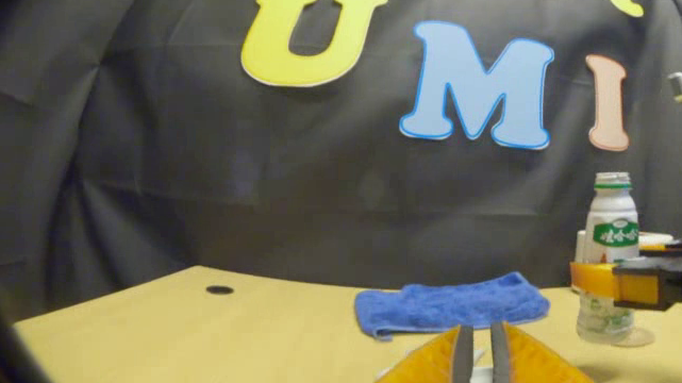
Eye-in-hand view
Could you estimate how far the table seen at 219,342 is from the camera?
approximately 0.424 meters
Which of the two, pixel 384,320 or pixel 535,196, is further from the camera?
pixel 535,196
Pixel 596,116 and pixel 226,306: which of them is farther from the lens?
pixel 596,116
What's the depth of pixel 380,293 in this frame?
approximately 0.620 meters
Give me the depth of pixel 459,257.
approximately 0.710 meters
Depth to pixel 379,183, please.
approximately 0.733 meters
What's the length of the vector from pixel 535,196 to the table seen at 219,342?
approximately 0.714 meters
